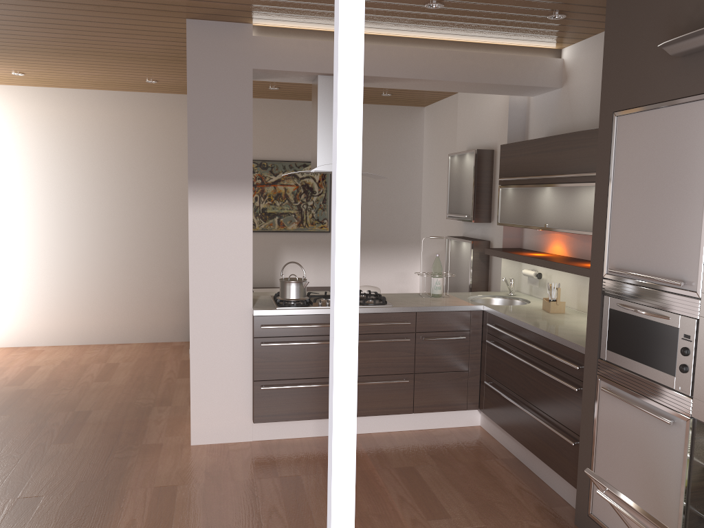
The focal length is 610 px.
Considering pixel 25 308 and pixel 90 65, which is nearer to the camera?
pixel 90 65

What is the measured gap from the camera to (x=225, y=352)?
398cm

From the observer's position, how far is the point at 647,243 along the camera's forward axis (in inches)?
102

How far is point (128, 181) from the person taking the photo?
650cm

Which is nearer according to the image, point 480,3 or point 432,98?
point 480,3

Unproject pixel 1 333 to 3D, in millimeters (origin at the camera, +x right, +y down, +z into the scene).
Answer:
(-3677, 733, 6401)

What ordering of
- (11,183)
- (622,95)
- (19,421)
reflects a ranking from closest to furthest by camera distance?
(622,95), (19,421), (11,183)

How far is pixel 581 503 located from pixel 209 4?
3.32 metres

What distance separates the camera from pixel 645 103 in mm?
2582

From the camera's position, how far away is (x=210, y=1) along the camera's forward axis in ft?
11.0

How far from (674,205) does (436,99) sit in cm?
440

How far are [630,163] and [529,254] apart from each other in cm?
171

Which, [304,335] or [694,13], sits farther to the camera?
[304,335]

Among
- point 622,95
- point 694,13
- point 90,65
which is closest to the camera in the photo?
point 694,13

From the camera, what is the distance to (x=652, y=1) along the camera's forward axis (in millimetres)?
2533

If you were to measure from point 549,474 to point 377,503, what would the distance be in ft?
3.38

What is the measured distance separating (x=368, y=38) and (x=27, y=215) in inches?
169

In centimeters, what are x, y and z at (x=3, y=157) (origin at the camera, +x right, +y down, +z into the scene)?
(-355, -109, 622)

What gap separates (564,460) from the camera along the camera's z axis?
3.28 meters

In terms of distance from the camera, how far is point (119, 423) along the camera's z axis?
172 inches

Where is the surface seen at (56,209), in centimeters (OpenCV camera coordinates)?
(-309, -57, 638)

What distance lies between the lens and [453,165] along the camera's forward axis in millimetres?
5445

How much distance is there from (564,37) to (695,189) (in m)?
2.04
